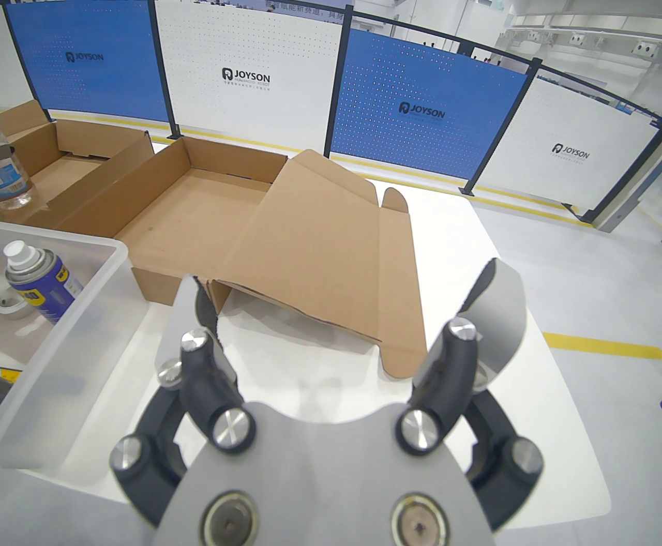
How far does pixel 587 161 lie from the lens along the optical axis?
2067mm

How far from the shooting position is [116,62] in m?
1.940

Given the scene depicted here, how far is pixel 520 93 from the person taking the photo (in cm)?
180.5

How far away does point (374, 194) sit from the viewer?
512mm

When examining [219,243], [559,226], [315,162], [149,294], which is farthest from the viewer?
[559,226]

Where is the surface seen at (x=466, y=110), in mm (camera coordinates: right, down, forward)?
(1119, -1250, 1977)

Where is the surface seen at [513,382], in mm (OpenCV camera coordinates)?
(228, 150, 297)

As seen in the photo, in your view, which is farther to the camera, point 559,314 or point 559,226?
point 559,226

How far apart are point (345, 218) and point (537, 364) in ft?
1.131

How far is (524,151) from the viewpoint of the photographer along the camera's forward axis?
82.96 inches

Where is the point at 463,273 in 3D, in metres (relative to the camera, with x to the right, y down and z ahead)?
(0.227, 0.018, 0.421)

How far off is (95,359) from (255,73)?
243.3 cm

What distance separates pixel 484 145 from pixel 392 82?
985 mm

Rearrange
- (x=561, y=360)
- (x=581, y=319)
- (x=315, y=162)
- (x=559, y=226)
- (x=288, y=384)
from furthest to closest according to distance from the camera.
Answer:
1. (x=559, y=226)
2. (x=581, y=319)
3. (x=561, y=360)
4. (x=315, y=162)
5. (x=288, y=384)

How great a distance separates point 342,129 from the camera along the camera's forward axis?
221.9cm

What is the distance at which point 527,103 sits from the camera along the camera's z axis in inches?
72.48

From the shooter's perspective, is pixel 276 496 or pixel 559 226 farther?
pixel 559 226

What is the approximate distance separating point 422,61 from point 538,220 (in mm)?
1713

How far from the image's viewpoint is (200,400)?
0.220 ft

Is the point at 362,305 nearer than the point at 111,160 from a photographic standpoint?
Yes

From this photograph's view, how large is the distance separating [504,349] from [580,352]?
1.793m

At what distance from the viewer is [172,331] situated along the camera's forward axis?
89mm

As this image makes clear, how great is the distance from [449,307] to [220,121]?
2.653 meters
